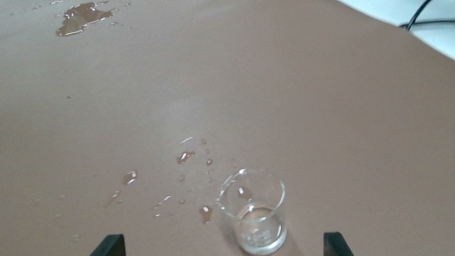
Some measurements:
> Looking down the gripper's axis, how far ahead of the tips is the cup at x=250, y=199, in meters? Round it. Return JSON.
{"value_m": 0.15}
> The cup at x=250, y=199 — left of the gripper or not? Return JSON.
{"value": false}
